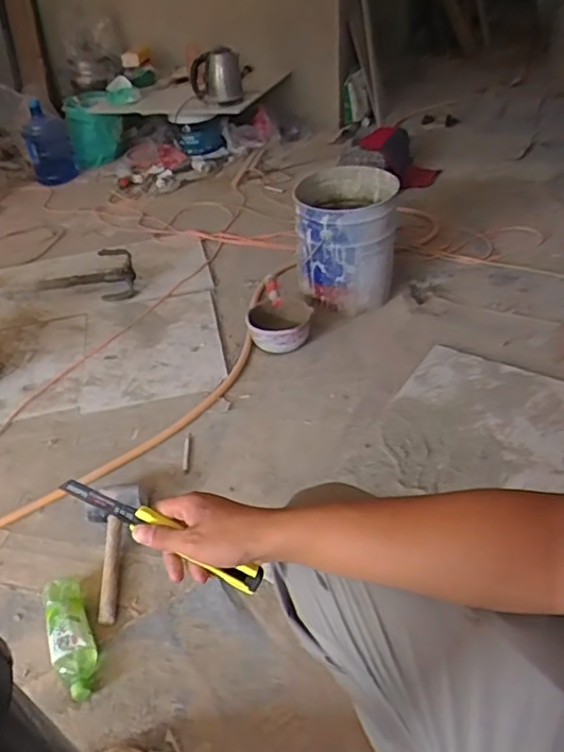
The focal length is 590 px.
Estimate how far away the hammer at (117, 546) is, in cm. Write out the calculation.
Edge pixels: (133, 484), (98, 623)
Actual span across the line of sight ≈ 28.0 cm
Apparent span = √((133 − 98)² + (623 − 484)²) = 143 px
Depth = focal length × actual span ÷ apparent span = 590 × 28.0 ÷ 143 = 115.5 cm
